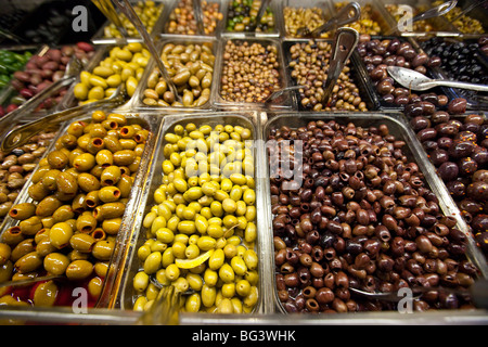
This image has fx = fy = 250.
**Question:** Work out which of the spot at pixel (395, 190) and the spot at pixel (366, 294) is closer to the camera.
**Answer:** The spot at pixel (366, 294) sits closer.

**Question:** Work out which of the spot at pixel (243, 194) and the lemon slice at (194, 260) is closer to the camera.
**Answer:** The lemon slice at (194, 260) sits closer.

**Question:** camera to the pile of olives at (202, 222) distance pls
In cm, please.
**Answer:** I'd say 35.0 centimetres.

